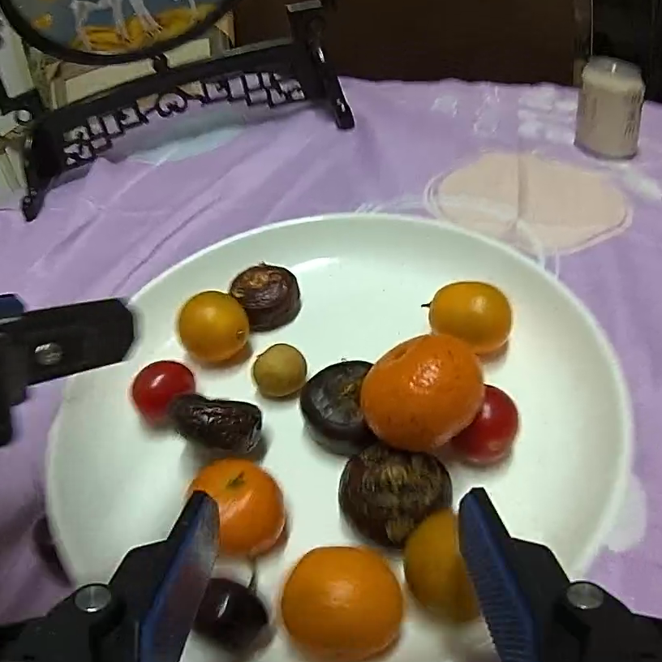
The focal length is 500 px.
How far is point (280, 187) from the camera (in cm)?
39.8
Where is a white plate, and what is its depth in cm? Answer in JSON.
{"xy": [116, 475], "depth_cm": 20.9}
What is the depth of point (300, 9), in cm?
43.3
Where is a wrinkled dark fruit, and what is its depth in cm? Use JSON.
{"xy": [391, 489], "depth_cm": 16.8}
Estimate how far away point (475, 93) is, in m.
0.528
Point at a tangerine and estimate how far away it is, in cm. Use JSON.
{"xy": [423, 390], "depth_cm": 16.3}
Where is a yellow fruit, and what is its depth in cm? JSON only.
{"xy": [436, 573], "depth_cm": 14.1}
